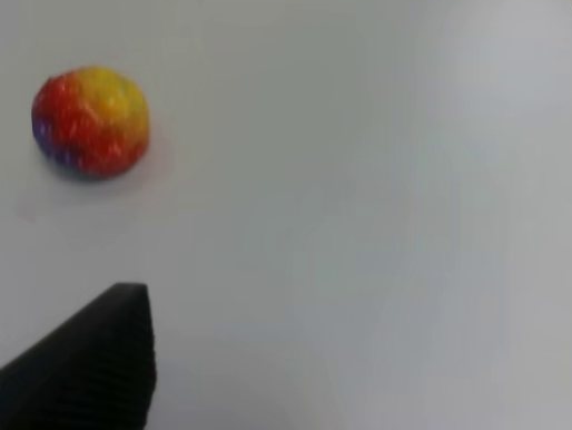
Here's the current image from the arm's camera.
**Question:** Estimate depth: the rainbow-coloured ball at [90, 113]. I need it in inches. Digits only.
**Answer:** 15.1

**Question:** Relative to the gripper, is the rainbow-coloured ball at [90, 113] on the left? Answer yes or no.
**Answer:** Yes

